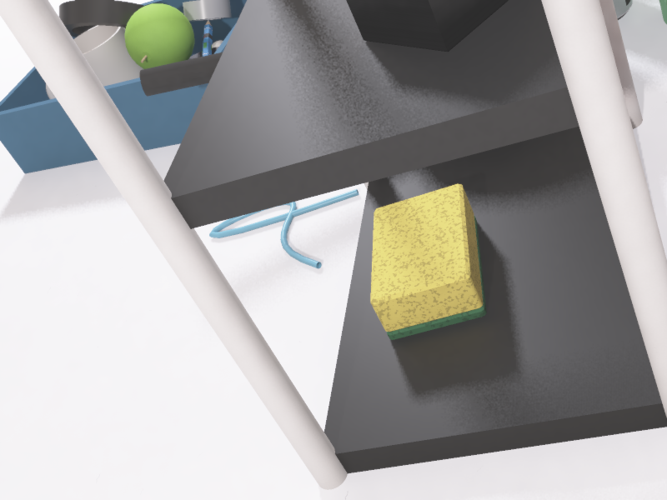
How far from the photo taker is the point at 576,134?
62.7cm

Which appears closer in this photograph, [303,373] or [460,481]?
[460,481]

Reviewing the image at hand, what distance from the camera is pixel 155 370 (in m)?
0.648

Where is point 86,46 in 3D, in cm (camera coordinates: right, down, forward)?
(-27.4, -22.6, 102.2)

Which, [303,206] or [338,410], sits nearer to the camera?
[338,410]

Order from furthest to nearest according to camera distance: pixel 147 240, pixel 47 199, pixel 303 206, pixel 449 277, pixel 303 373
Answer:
pixel 47 199
pixel 147 240
pixel 303 206
pixel 303 373
pixel 449 277

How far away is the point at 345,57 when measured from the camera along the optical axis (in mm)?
432

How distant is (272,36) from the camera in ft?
1.601

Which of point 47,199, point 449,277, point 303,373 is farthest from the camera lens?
point 47,199

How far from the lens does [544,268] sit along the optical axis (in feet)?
1.769

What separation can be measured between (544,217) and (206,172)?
0.255m

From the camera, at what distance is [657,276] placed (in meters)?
0.377

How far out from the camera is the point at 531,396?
471 mm

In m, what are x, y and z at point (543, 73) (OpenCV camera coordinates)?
(0.079, -0.067, 0.349)

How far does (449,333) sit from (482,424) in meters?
0.073

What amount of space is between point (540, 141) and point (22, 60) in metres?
0.956

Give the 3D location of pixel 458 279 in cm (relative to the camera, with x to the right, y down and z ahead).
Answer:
(7.0, 1.6, 51.3)

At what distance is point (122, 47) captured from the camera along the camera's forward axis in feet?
3.205

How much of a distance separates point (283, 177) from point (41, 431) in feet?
1.187

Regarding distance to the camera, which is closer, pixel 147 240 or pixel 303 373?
pixel 303 373

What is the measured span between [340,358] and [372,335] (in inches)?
0.94

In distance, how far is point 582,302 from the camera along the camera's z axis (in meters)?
0.507

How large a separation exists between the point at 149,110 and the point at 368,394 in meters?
0.479
